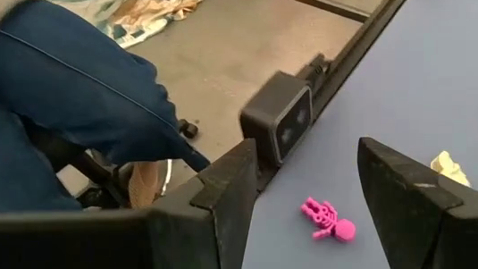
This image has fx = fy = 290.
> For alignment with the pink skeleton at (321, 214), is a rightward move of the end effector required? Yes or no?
Yes.
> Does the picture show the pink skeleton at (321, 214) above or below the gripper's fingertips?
Below.
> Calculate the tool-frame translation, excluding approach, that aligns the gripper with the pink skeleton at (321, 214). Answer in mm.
Right by 14 mm, down by 66 mm.
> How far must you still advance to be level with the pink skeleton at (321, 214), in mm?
Approx. 47 mm.
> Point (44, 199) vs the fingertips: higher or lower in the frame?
Lower.
